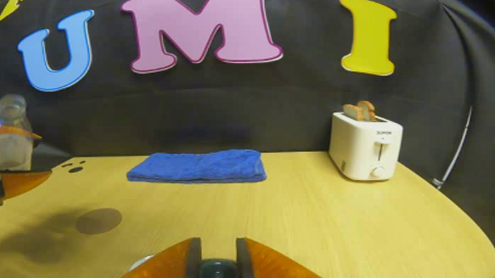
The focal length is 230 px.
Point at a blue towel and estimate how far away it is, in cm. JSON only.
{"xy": [233, 165], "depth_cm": 61.3}
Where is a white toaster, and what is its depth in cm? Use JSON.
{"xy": [364, 146], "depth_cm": 42.6}
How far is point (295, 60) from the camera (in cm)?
53.5
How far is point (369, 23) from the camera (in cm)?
41.6
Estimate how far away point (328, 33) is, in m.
0.472
